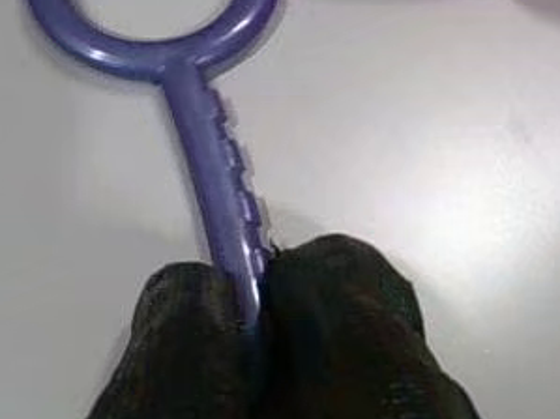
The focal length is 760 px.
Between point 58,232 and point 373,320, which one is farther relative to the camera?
point 58,232

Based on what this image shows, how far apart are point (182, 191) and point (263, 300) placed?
0.02 m

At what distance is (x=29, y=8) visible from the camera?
13.0cm

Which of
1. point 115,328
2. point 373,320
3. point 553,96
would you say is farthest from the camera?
point 553,96

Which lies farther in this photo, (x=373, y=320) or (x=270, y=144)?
(x=270, y=144)

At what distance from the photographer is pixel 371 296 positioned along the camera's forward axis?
8.7cm

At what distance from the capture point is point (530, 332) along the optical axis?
115 mm

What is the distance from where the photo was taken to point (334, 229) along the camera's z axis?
118mm

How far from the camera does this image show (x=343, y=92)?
0.426 feet

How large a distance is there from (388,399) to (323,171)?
2.35 inches

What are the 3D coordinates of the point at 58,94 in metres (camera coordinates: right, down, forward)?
(-0.037, -0.020, 0.124)

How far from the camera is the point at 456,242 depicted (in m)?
0.12

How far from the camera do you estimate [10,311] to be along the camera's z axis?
0.352 ft

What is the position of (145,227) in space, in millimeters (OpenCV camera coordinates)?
(-21, 3, 114)

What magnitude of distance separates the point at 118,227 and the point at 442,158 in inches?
2.11

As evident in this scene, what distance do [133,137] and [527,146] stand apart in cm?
6.5

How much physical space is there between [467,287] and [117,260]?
5.3 centimetres

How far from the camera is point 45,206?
11.5 cm

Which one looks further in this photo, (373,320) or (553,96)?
(553,96)

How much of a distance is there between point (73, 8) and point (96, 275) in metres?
0.05

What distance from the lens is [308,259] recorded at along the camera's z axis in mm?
97

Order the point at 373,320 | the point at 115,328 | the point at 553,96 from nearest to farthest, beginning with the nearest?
1. the point at 373,320
2. the point at 115,328
3. the point at 553,96

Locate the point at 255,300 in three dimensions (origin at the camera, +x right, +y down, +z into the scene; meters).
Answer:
(-0.004, 0.012, 0.104)
